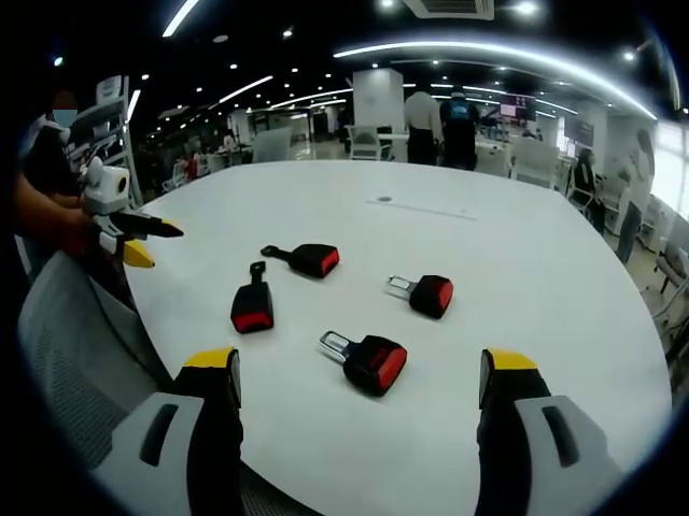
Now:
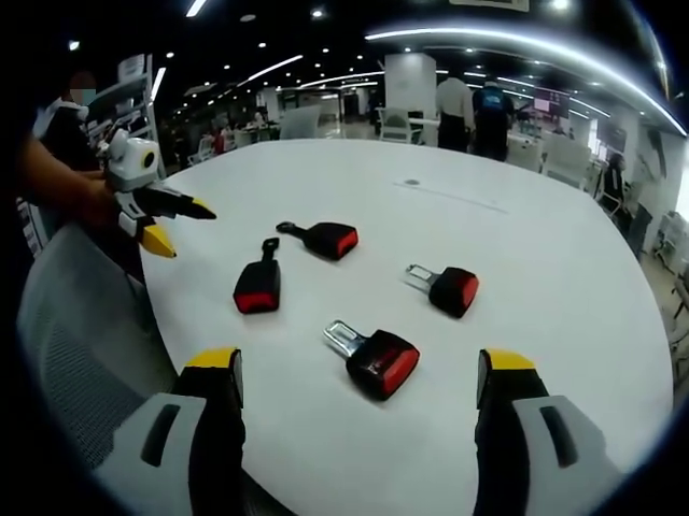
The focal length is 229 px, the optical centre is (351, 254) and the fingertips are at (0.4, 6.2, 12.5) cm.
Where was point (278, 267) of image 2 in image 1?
[268, 288]
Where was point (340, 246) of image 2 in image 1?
[324, 265]
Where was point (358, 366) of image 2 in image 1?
[354, 366]
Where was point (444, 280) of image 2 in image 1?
[421, 287]
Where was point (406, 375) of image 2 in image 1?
[398, 372]
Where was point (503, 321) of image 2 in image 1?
[481, 320]
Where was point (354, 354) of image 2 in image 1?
[348, 358]
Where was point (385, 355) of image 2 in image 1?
[377, 355]
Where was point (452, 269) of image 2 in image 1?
[428, 276]
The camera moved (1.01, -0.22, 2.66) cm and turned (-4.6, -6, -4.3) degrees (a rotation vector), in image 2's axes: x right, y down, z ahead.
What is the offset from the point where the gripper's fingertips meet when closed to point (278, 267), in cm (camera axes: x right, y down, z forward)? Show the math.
Same point in image 1: (268, 288)
Lens distortion: too large to triangulate
Estimated depth ≈ 29.9 cm
Right of the camera ≈ -9.9 cm
Down from the camera ≈ 1.8 cm
Offset = (right, down, depth) - fingertips = (-9.9, 1.8, 29.9) - (0.4, 6.2, 12.5) = (-10.3, -4.4, 17.4) cm
Between the fingers? no
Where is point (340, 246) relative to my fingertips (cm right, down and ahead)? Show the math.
Same point in image 1: (324, 265)
Lens distortion: small
With the camera's turn undone = (324, 265) rotated by (4.6, 6, 4.3) degrees = (348, 245)
Disparity in x = 348 - 340 = 8 px, too small to triangulate
Estimated depth ≈ 31.7 cm
Right of the camera = (x - centre x) · depth / focal length = (340 - 351) · 31.7 / 229 = -1.5 cm
Down from the camera = (y - centre y) · depth / focal length = (246 - 254) · 31.7 / 229 = -1.1 cm
Offset = (right, down, depth) - fingertips = (-1.5, -1.1, 31.7) - (0.4, 6.2, 12.5) = (-1.9, -7.3, 19.2) cm
Between the fingers? no
